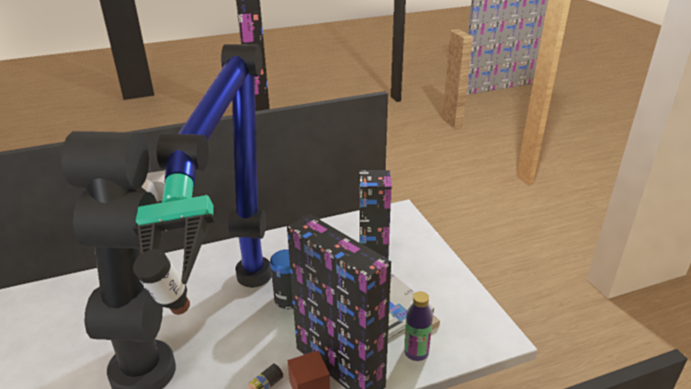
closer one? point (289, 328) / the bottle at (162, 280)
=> bottle at (162, 280)
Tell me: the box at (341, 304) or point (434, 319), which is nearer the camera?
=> box at (341, 304)
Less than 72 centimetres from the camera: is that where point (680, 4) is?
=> nope
